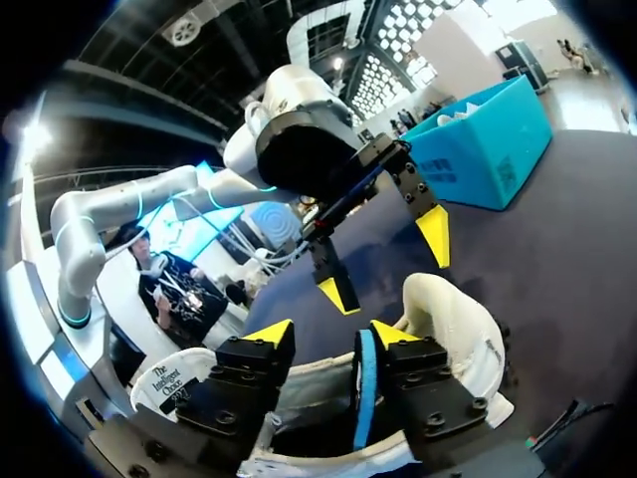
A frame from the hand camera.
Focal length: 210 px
Could you figure out which of the point at (339, 234) and the point at (199, 147) is farther away?
=> the point at (199, 147)
I want to know how far the point at (483, 237) is from the camera. Use inches.
=> 8.9 in
Okay, the point at (372, 260) versus the point at (225, 247): which one's closer to the camera?
=> the point at (372, 260)
Depth of the point at (328, 343) from the viewer? Use inches.
=> 11.1 in
